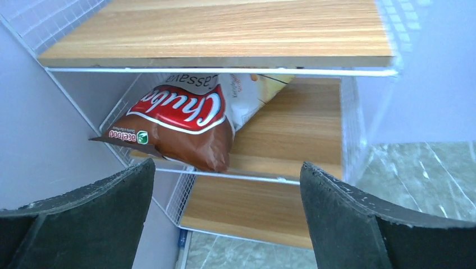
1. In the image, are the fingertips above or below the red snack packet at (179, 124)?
below
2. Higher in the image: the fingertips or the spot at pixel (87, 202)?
the fingertips
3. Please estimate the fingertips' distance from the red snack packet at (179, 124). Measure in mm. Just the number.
108
